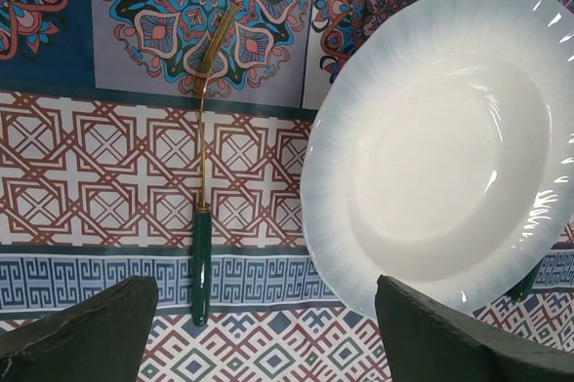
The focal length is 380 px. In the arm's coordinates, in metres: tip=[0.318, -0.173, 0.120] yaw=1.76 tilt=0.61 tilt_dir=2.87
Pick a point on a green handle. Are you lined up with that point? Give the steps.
Green handle: pixel (201, 224)
Spot straight below the gripper: (216, 214)
Gap right in the picture ≈ -0.011 m
Gap up in the picture ≈ -0.003 m
Picture right, in the arm's axes = (cos(yaw), sin(yaw)) = (cos(1.76), sin(1.76)) = (-0.188, 0.982)
Picture up, in the arm's axes = (-sin(yaw), cos(yaw)) = (-0.982, -0.188)
Move = gap right × picture right + gap up × picture up = -0.011 × (-0.188, 0.982) + (-0.003) × (-0.982, -0.188) = (0.005, -0.010) m
Target = tip + move = (0.318, -0.173) + (0.005, -0.010) = (0.323, -0.183) m
Length of the move = √(0.005² + (-0.010)²) = 0.011 m
Lined up (within 0.02 m)? 0.011 < 0.02, so yes
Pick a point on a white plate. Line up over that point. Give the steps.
White plate: pixel (435, 182)
Spot straight below the gripper: (216, 214)
Gap right in the picture ≈ 0.152 m
Gap up in the picture ≈ 0.015 m
Picture right, in the arm's axes = (cos(yaw), sin(yaw)) = (cos(1.76), sin(1.76)) = (-0.188, 0.982)
Picture up, in the arm's axes = (-sin(yaw), cos(yaw)) = (-0.982, -0.188)
Move = gap right × picture right + gap up × picture up = 0.152 × (-0.188, 0.982) + 0.015 × (-0.982, -0.188) = (-0.043, 0.146) m
Target = tip + move = (0.318, -0.173) + (-0.043, 0.146) = (0.275, -0.027) m
Length of the move = √((-0.043)² + 0.146²) = 0.152 m
Lined up already (within 0.02 m)? 0.152 ≥ 0.02, so no
